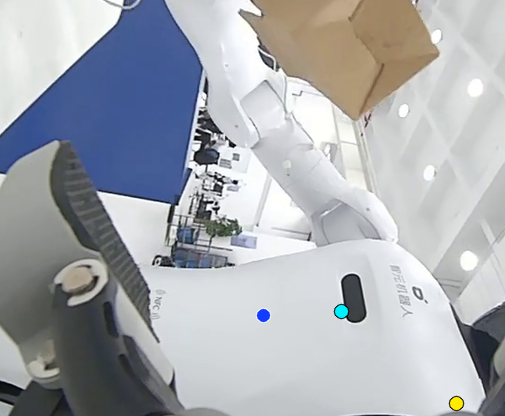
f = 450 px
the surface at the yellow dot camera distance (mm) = 455
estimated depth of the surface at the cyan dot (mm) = 513
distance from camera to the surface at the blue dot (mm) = 528
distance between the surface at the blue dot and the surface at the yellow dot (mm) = 227
